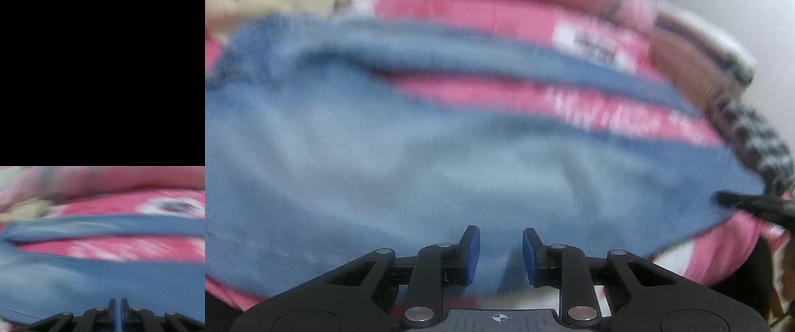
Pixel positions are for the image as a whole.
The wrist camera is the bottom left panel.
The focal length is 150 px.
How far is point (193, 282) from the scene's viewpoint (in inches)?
7.72

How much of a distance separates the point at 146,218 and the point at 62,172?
528 mm

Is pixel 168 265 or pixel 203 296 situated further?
pixel 168 265

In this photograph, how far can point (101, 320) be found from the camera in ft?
0.283

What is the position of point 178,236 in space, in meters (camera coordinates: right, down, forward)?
(0.173, -0.033, 0.322)

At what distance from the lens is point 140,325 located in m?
0.082

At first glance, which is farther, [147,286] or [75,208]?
[75,208]

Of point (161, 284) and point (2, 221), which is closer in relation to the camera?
point (161, 284)

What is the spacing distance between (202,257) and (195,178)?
0.620m

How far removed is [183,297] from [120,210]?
0.426 metres

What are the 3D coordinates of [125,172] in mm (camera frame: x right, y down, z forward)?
(100, -370, 667)

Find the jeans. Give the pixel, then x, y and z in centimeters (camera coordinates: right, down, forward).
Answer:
[140, 285], at (5.5, 5.3, 21.7)

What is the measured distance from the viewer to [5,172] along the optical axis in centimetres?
107.1

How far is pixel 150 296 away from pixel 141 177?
64.5 cm

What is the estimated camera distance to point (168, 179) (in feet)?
2.157

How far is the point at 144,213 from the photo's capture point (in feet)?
1.622

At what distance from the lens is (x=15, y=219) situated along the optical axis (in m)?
0.638

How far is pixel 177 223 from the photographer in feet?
1.199
